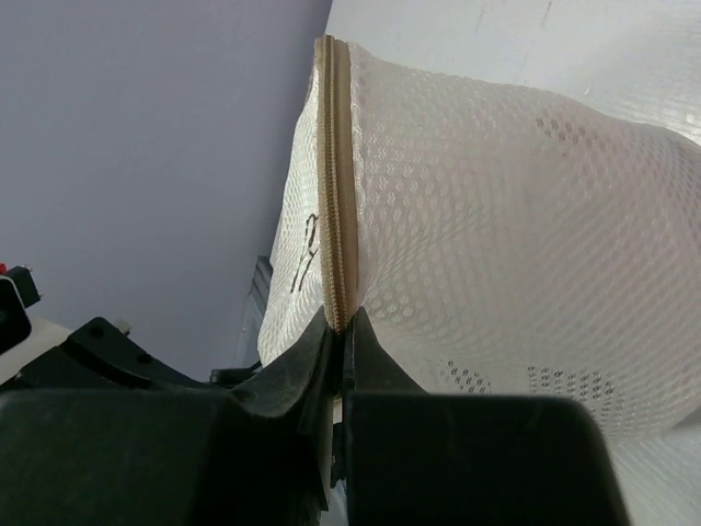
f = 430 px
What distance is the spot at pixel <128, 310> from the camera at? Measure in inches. 26.9 in
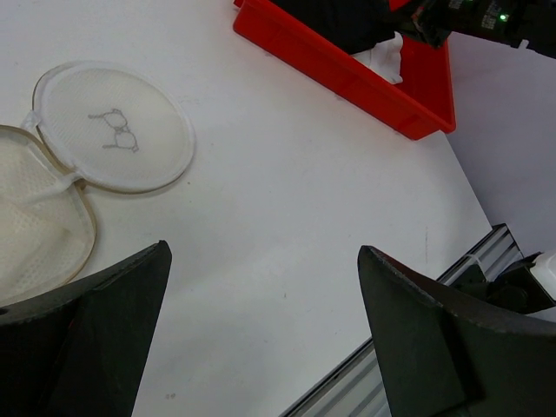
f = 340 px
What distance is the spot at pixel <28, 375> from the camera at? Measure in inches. 2.6 in
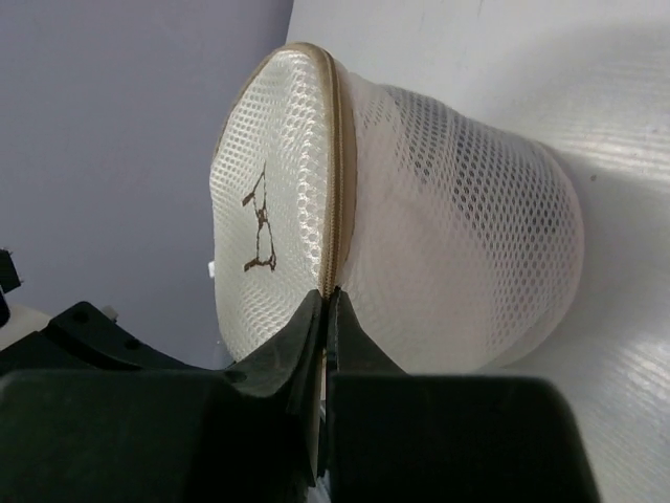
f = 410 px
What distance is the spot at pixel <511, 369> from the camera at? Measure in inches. 10.2 in
